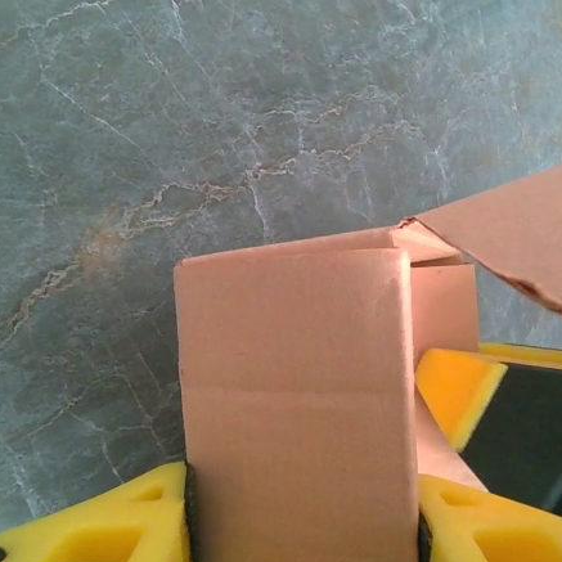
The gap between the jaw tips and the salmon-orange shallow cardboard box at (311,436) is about 0.9 inches.
